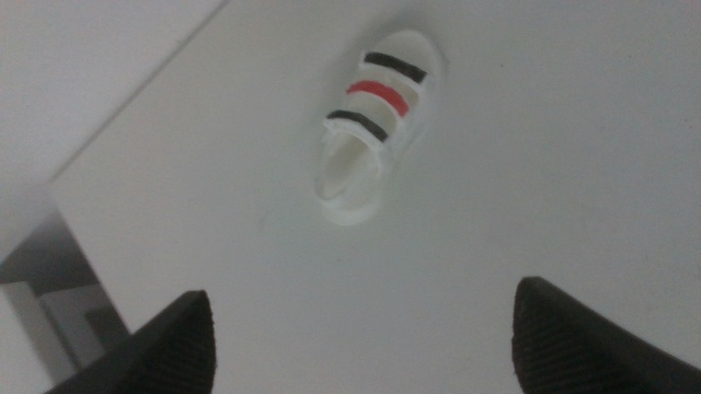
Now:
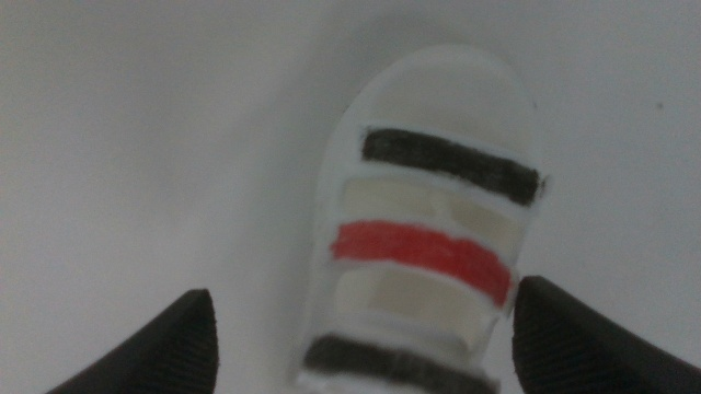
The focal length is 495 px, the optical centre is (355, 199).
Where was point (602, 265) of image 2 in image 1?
[476, 139]
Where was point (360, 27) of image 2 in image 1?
[390, 31]
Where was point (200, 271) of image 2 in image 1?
[309, 127]
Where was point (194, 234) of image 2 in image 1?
[310, 111]
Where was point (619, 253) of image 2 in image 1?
[483, 134]
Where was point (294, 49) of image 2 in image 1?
[363, 38]
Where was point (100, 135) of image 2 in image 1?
[283, 67]
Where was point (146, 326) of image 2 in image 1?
on the gripper
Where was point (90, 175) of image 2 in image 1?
[275, 83]
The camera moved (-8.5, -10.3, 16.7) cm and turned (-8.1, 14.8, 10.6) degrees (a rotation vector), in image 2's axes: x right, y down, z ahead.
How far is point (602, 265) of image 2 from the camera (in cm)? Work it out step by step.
Match in image 1: (476, 139)
Lens distortion: small
With the camera's turn undone = (476, 139) rotated by (8.1, -14.8, -10.6) degrees = (328, 59)
Disparity in x = 328 - 602 = -274 px
Pixels from centre = 328 - 355 = -27 px
Depth = (focal length * move right - pixels from centre * move ahead) / disparity = (495 * (-8.5) - (-27) * 16.7) / (-274) = (-4207.5 - (-450.9)) / (-274) = -3756.6 / (-274) = 13.7 cm
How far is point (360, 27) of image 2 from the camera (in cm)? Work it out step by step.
Match in image 1: (390, 31)
Lens distortion: small
With the camera's turn undone = (390, 31) rotated by (8.1, -14.8, -10.6) degrees = (218, -48)
Disparity in x = 218 - 360 = -142 px
Pixels from centre = 218 - 355 = -137 px
Depth = (focal length * move right - pixels from centre * move ahead) / disparity = (495 * (-8.5) - (-137) * 16.7) / (-142) = (-4207.5 - (-2287.9)) / (-142) = -1919.6 / (-142) = 13.5 cm
